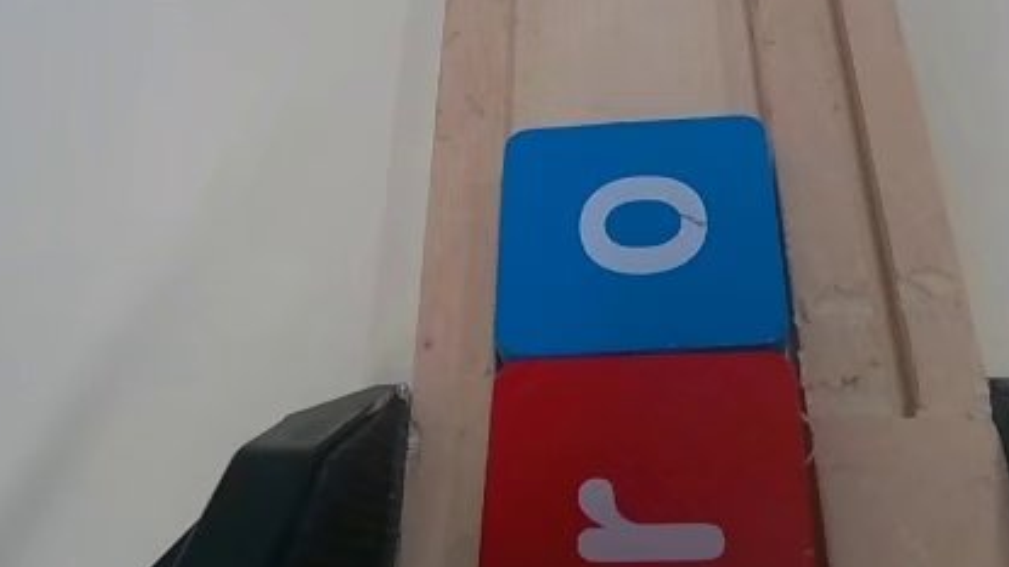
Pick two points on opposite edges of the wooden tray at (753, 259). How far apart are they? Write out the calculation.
Physical span ≈ 6.0 cm
Endpoints: (424, 259), (959, 259)
Span in pixels = 959 − 424 = 535 px
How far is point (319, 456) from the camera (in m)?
0.083
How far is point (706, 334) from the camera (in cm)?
9.5
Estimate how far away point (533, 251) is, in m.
0.102
